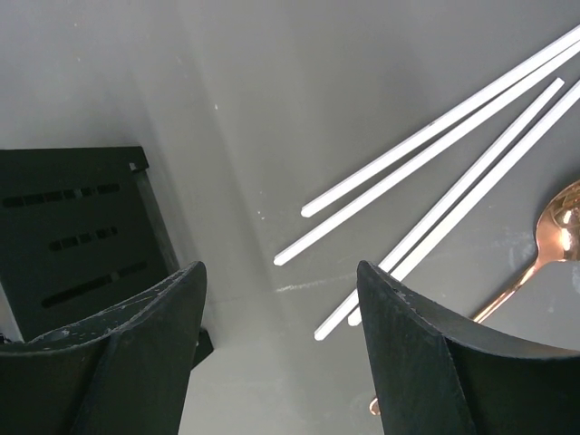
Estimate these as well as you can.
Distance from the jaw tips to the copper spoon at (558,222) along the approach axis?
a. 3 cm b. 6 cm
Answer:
a. 3 cm
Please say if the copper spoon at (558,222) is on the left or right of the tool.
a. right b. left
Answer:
a. right
